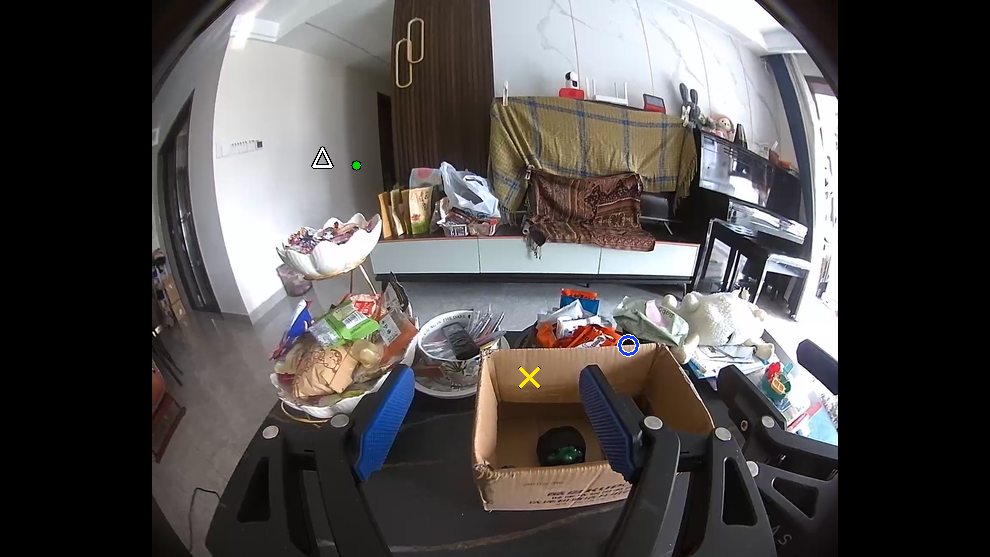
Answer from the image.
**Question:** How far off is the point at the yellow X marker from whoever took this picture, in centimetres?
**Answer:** 30.6

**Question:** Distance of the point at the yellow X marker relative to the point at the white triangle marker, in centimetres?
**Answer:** 298.8

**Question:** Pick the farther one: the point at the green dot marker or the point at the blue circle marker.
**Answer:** point at the green dot marker

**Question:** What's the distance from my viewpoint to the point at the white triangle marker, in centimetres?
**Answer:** 204.6

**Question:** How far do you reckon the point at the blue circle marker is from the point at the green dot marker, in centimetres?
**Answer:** 351.4

